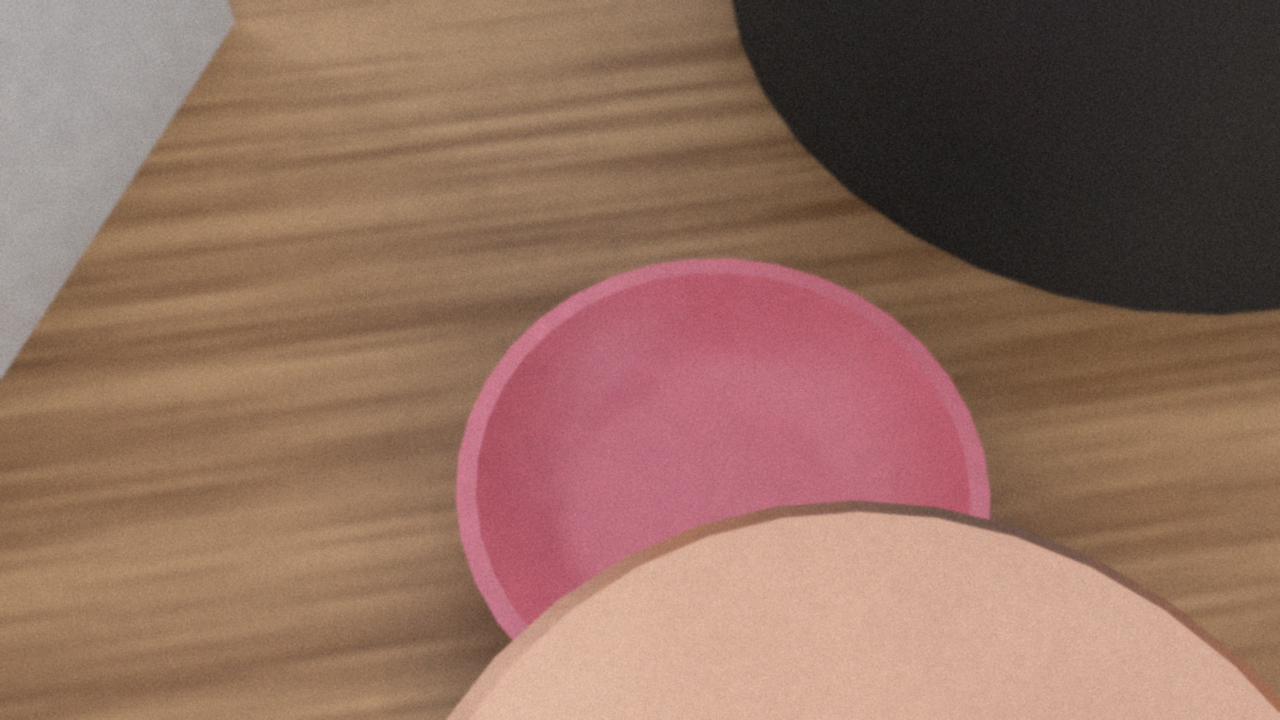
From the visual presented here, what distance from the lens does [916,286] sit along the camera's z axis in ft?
0.834

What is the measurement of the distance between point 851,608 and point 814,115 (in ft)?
0.539

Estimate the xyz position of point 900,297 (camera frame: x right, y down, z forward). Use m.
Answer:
(0.047, -0.011, 0.253)

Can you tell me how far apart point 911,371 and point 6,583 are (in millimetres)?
148

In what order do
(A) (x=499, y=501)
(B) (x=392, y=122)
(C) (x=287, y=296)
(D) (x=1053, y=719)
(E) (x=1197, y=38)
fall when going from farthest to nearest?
(B) (x=392, y=122) → (C) (x=287, y=296) → (A) (x=499, y=501) → (E) (x=1197, y=38) → (D) (x=1053, y=719)

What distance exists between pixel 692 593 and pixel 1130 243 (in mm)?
152

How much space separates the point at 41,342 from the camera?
0.813ft

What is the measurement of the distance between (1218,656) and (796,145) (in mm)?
175

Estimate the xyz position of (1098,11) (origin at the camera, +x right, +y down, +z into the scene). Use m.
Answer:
(0.064, -0.049, 0.197)

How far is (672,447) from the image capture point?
9.16 inches

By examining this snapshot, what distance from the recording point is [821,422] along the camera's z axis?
0.770 ft

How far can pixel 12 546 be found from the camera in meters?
0.228

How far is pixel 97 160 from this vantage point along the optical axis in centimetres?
25.4

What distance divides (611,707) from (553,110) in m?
0.186

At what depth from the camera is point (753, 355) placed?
0.238 m

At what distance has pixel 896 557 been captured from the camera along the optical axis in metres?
0.113

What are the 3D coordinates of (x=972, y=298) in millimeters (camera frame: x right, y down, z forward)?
(60, -11, 253)

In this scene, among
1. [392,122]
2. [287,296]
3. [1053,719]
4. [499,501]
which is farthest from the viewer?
[392,122]

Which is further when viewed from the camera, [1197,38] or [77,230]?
[77,230]

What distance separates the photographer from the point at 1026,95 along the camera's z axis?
217 millimetres

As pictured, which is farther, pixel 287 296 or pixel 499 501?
pixel 287 296

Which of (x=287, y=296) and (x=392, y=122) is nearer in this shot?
(x=287, y=296)
